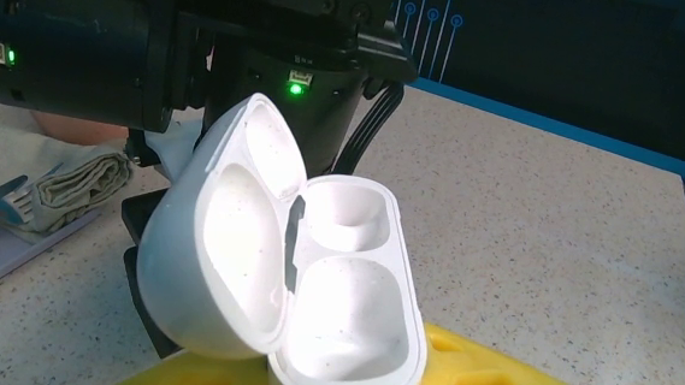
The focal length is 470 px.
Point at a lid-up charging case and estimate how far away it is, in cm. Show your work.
Location: (277, 264)
Edges: (174, 184), (422, 372)
Size in pixels = sqrt((422 - 174)^2 + (372 - 184)^2) = 311 px
True size ≈ 3.9 cm
Distance from the camera = focal length * true size / size in pixels = 470 * 3.9 / 311 = 5.9 cm
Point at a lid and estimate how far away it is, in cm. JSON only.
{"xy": [216, 294], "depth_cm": 4.7}
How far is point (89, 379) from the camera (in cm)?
26.3
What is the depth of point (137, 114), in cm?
15.1
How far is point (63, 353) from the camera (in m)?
0.274
